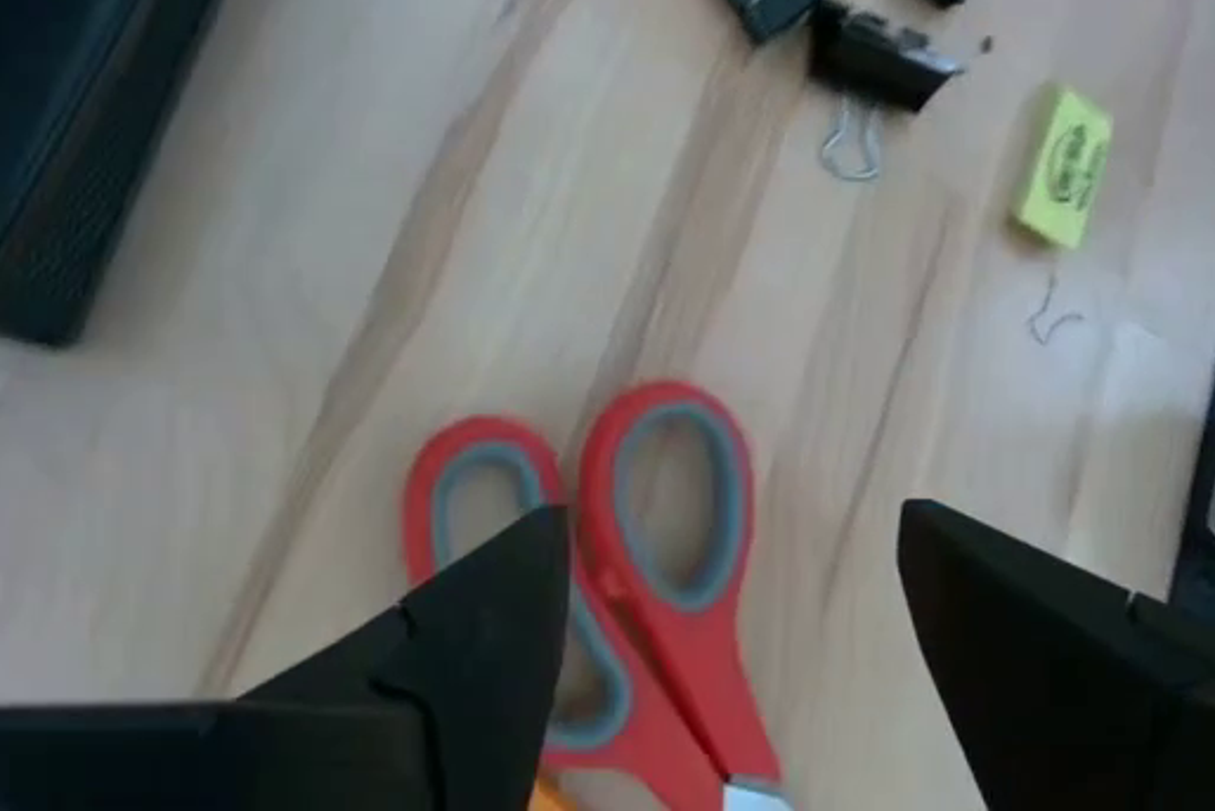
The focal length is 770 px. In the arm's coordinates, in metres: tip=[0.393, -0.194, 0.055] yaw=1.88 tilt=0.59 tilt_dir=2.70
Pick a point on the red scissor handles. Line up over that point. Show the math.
Red scissor handles: pixel (603, 549)
Spot straight below the gripper: (599, 502)
Offset right in the picture ≈ 0.001 m
Offset up in the picture ≈ -0.010 m
Picture right, in the arm's axes = (cos(yaw), sin(yaw)) = (cos(1.88), sin(1.88)) = (-0.304, 0.953)
Picture up, in the arm's axes = (-sin(yaw), cos(yaw)) = (-0.953, -0.304)
Move = offset right * picture right + offset up * picture up = 0.001 * (-0.304, 0.953) + (-0.010) * (-0.953, -0.304) = (0.009, 0.004) m
New position = tip + move = (0.393, -0.194) + (0.009, 0.004) = (0.402, -0.190) m
Distance to move = sqrt(0.009^2 + 0.004^2) = 0.010 m
Lined up before moving (within 0.02 m)? 0.010 < 0.02, so yes
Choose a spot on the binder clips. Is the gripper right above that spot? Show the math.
Binder clips: pixel (878, 55)
Spot straight below the gripper: (599, 502)
Offset right in the picture ≈ 0.074 m
Offset up in the picture ≈ 0.110 m
Picture right, in the arm's axes = (cos(yaw), sin(yaw)) = (cos(1.88), sin(1.88)) = (-0.304, 0.953)
Picture up, in the arm's axes = (-sin(yaw), cos(yaw)) = (-0.953, -0.304)
Move = offset right * picture right + offset up * picture up = 0.074 * (-0.304, 0.953) + 0.110 * (-0.953, -0.304) = (-0.127, 0.037) m
New position = tip + move = (0.393, -0.194) + (-0.127, 0.037) = (0.266, -0.157) m
Distance to move = sqrt((-0.127)^2 + 0.037^2) = 0.132 m
Lined up (within 0.02 m)? 0.132 >= 0.02, so no
